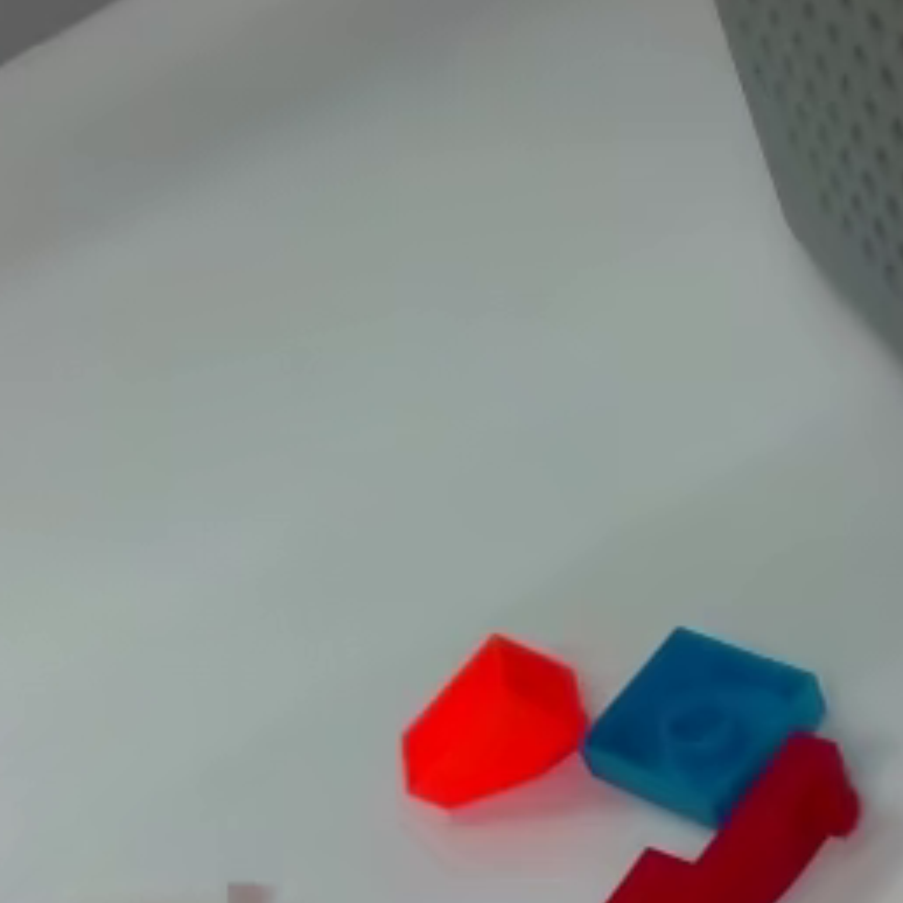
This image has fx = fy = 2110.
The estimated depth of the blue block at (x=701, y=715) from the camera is 38 cm.
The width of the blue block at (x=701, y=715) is 3 cm.
